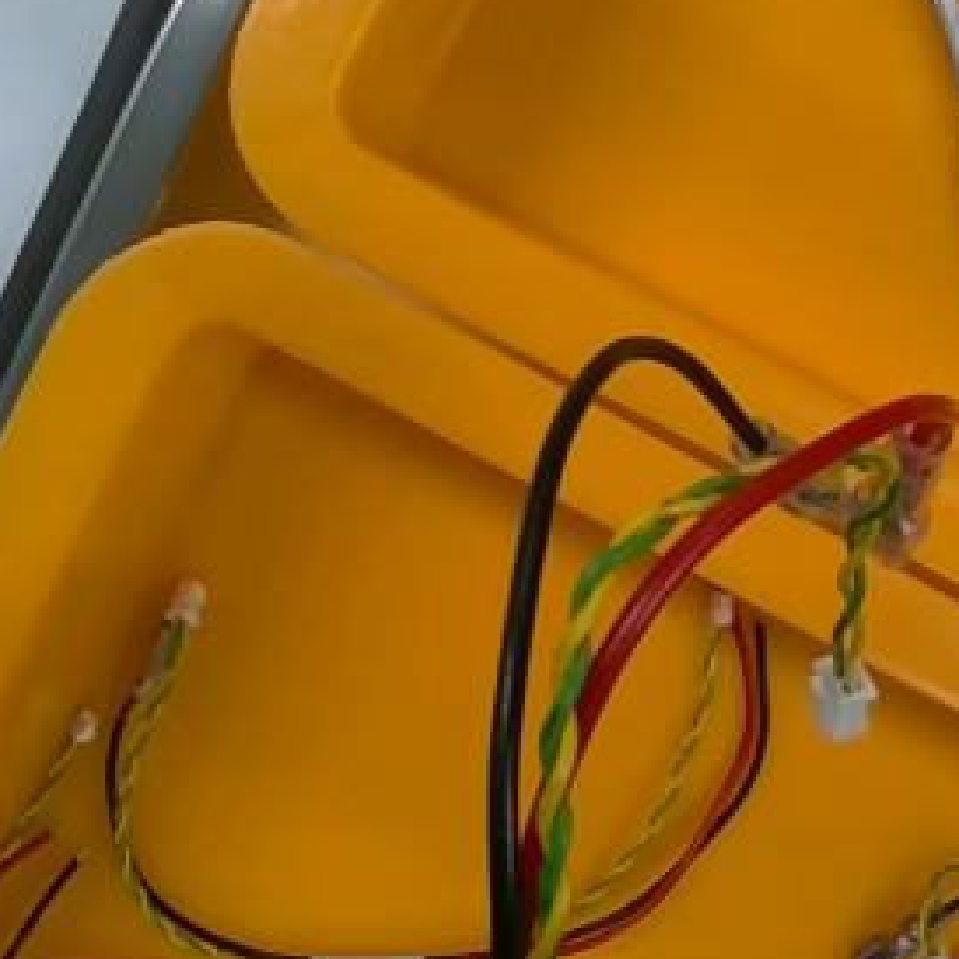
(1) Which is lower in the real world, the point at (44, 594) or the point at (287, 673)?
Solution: the point at (287, 673)
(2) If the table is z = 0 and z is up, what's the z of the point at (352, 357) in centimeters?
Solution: 6.4 cm
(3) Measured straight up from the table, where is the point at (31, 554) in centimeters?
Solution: 6.3 cm
